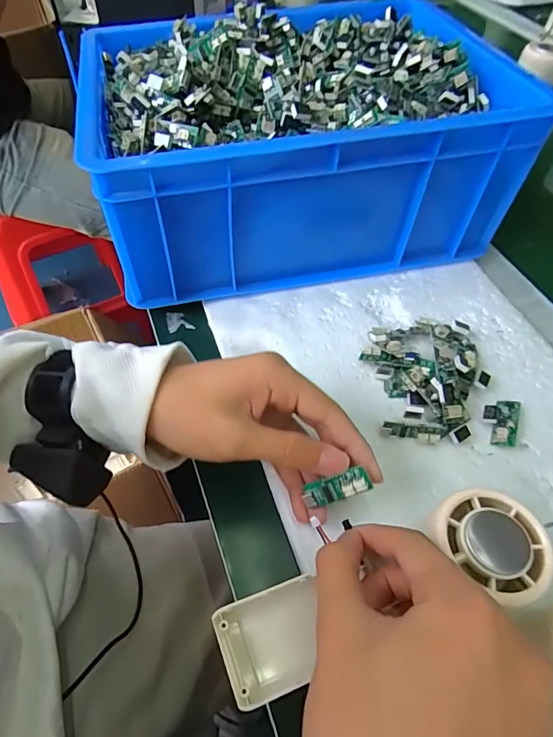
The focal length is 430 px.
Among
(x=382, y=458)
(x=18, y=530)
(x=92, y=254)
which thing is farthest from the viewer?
(x=92, y=254)

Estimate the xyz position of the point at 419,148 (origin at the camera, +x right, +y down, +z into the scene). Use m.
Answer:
(0.098, -0.151, 0.318)

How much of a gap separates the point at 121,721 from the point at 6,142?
90.4 cm

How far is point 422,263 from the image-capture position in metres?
0.41

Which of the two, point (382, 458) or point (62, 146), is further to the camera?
point (62, 146)

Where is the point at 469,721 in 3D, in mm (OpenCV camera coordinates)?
(58, 107, 130)

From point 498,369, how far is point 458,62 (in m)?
0.24

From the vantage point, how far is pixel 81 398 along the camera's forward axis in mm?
235

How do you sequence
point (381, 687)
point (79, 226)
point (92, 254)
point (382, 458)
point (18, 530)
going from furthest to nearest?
point (92, 254) > point (79, 226) > point (18, 530) > point (382, 458) > point (381, 687)

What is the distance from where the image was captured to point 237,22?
1.265 ft

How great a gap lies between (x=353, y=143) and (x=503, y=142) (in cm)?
11.2

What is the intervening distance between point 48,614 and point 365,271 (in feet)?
1.22

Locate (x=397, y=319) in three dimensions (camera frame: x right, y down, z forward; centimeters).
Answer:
(9.9, -4.0, 37.4)

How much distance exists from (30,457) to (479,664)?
0.26 m

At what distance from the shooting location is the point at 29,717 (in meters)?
0.24

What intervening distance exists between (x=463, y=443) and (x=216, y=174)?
24.4cm

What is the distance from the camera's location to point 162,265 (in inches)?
13.51

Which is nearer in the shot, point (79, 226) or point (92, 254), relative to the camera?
point (79, 226)

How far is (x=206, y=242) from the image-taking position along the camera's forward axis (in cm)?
34.1

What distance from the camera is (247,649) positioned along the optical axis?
0.21 m

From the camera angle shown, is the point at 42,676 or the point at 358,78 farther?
the point at 358,78

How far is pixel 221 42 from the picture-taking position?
37.1 cm

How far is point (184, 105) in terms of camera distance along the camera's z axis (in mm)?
322
